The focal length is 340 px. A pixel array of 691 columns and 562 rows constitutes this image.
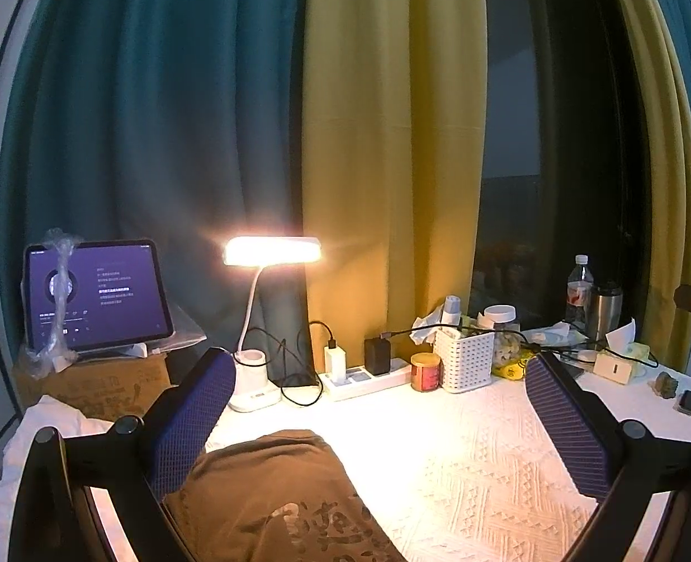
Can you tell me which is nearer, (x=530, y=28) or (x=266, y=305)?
(x=266, y=305)

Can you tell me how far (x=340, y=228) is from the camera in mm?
581

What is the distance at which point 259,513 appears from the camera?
0.31 m

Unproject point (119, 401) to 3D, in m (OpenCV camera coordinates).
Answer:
(-0.350, 0.188, 0.423)

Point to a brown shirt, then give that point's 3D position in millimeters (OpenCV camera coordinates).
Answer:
(271,500), at (-89, 248, 326)

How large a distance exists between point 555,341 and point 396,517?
0.49m

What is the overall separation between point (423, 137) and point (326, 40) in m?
0.25

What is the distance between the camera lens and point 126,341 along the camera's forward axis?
0.43 meters

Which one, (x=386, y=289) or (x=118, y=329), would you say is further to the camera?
(x=386, y=289)

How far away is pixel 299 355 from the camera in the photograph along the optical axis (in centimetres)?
65.8

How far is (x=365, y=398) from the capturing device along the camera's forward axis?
0.60 m

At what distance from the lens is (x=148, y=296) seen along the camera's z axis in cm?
48.7

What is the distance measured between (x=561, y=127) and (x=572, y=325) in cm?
73.8

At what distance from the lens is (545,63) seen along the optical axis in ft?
2.99

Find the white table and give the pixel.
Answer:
(495, 472)

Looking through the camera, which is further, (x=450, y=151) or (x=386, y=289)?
(x=386, y=289)

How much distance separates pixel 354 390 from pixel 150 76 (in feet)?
2.15

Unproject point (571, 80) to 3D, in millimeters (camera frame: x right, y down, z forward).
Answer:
(793, -706, 873)

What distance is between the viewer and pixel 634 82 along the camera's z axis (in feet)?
2.24
